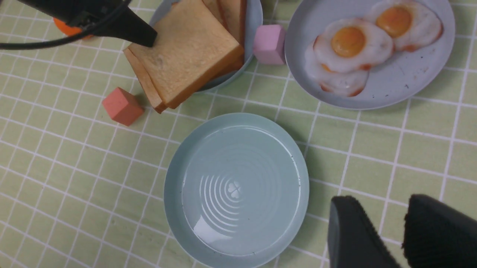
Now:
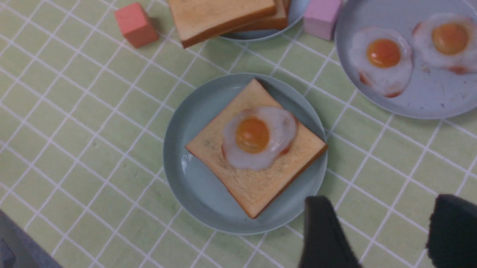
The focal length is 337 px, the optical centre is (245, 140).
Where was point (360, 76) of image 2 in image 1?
[320, 86]
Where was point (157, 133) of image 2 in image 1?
[160, 194]
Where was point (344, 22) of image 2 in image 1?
[290, 43]
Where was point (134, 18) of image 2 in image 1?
[118, 101]
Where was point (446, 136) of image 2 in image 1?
[420, 112]
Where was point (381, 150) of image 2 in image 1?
[359, 146]
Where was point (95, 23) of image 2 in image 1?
[93, 116]
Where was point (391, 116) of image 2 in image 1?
[359, 112]
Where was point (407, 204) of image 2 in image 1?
[402, 191]
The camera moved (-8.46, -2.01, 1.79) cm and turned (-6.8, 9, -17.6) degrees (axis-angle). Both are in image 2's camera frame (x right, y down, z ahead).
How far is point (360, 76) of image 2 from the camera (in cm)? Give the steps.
Same point in image 1: (320, 86)
Lens distortion: small
With the camera's turn undone = (320, 86) rotated by (6.8, -9, 17.6) degrees = (286, 64)
Parallax in x = 286 − 360 = -74 px
Pixels from centre = 286 − 245 = 41 px
Depth = (focal length × move right − pixels from centre × move ahead) / parallax = (337 × (-8.46) − 41 × 1.79) / (-74) = (-2851.02 − 73.39) / (-74) = -2924.41 / (-74) = 39.5 cm
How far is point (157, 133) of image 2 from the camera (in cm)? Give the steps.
Same point in image 1: (160, 194)
Lens distortion: small
With the camera's turn undone = (160, 194) rotated by (6.8, -9, 17.6) degrees = (95, 118)
Parallax in x = 95 − 157 = -62 px
Pixels from centre = 95 − 245 = -150 px
Depth = (focal length × move right − pixels from centre × move ahead) / parallax = (337 × (-8.46) − (-150) × 1.79) / (-62) = (-2851.02 − (-268.5)) / (-62) = -2582.52 / (-62) = 41.7 cm
